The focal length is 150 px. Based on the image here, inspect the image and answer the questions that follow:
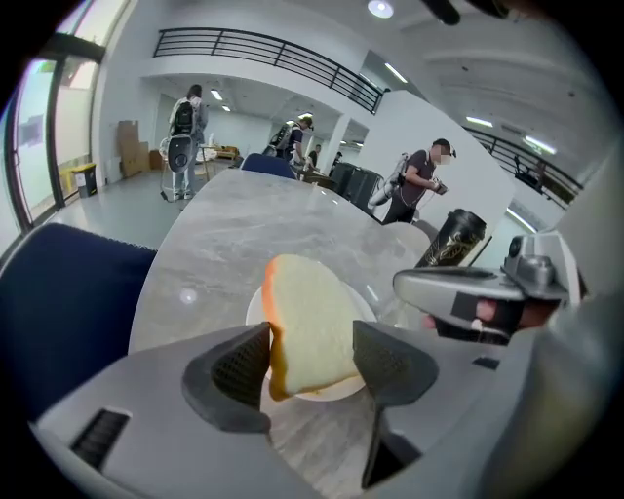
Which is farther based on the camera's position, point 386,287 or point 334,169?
point 334,169

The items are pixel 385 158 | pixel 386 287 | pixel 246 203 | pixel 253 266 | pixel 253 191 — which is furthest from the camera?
pixel 385 158

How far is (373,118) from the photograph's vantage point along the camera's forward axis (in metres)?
3.029

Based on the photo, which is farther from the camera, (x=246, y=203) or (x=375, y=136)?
(x=375, y=136)

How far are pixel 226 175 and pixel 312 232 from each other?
446mm

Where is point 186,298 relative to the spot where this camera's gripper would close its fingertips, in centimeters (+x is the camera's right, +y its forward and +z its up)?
(-14.4, 1.7, 0.0)

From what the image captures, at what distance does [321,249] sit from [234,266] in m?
0.166

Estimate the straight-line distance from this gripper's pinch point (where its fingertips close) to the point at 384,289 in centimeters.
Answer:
19.2

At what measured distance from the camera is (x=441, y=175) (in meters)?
2.120

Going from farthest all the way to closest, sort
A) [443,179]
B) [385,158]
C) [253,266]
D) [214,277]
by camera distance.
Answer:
[385,158], [443,179], [253,266], [214,277]

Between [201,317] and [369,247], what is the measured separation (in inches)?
14.91

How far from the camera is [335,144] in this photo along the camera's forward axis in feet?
11.546

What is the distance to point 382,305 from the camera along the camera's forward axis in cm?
22.0

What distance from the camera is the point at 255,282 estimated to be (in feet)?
0.587

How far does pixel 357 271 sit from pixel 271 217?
0.728 ft

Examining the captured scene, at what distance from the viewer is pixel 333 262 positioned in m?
0.272

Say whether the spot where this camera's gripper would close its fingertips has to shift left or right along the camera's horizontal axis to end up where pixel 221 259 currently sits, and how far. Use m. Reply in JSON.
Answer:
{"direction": "left", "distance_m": 0.135}

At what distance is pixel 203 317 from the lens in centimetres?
12.1

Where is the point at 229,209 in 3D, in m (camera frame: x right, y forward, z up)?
(-0.187, 0.300, 0.092)

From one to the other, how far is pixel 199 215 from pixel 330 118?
509.8cm

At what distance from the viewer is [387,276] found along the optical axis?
0.295 meters

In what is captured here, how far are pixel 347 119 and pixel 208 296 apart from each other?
472.3 cm

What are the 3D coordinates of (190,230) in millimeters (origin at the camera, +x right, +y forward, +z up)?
(-204, 204, 33)

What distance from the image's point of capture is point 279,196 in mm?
471

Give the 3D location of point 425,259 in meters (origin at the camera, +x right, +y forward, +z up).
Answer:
(0.249, 0.280, -0.022)

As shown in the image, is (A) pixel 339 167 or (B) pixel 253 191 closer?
(B) pixel 253 191
